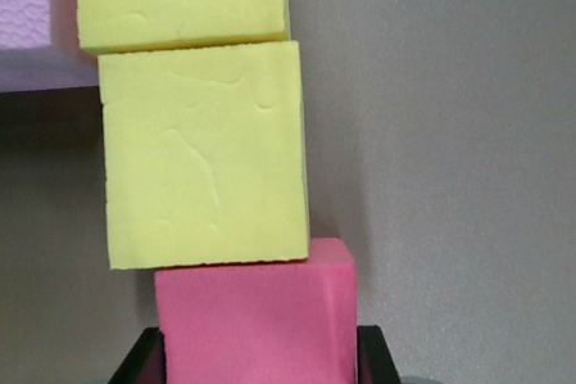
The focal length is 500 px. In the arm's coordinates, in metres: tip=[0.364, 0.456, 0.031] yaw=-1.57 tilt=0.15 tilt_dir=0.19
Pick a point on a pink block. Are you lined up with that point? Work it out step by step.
Pink block: pixel (259, 337)
Going straight down, the gripper lands at: (262, 345)
Error right in the image ~ 0.001 m
Error up in the image ~ 0.008 m
Image right, in the arm's axes = (cos(yaw), sin(yaw)) = (cos(-1.57), sin(-1.57)) = (0.001, -1.000)
Image up, in the arm's axes = (-sin(yaw), cos(yaw)) = (1.000, 0.001)
Move = error right * image right + error up * image up = 0.001 * (0.001, -1.000) + 0.008 * (1.000, 0.001) = (0.008, -0.001) m
New position = tip + move = (0.364, 0.456) + (0.008, -0.001) = (0.372, 0.455) m
Length of the move = sqrt(0.008**2 + (-0.001)**2) = 0.008 m
Lined up (within 0.02 m)? 0.008 < 0.02, so yes
